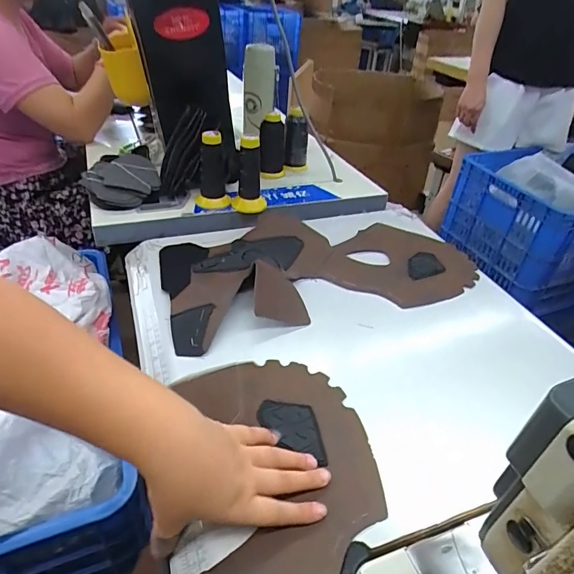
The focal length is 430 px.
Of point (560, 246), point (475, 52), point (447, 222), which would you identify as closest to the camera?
point (560, 246)

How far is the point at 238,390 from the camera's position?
0.45 metres

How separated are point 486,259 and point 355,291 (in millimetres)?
819

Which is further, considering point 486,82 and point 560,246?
point 486,82

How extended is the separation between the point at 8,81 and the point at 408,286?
0.81 m

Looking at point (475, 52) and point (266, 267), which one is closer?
point (266, 267)

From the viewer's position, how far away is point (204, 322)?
1.697 feet

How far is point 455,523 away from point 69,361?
0.34 metres

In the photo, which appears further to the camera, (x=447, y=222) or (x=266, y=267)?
(x=447, y=222)

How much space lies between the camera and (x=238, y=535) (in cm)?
34.7

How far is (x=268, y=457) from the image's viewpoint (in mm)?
373

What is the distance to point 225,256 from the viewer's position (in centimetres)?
62.5

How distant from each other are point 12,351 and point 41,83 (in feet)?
2.43

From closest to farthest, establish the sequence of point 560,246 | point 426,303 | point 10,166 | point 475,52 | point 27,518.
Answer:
point 27,518 < point 426,303 < point 10,166 < point 560,246 < point 475,52

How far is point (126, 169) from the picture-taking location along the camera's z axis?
72.8 cm

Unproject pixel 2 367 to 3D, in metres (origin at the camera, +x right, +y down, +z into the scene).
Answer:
(-0.184, 0.052, 0.279)

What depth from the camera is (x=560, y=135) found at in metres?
1.35

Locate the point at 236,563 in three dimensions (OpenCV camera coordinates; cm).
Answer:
(-3.9, 21.1, 33.0)

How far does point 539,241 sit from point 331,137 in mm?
1263

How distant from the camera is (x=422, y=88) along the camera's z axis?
6.544 feet

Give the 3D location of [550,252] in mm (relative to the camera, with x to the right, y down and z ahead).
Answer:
(677, -89, 1112)

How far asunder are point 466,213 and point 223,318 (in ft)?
3.44

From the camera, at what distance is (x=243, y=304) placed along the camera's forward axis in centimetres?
55.3
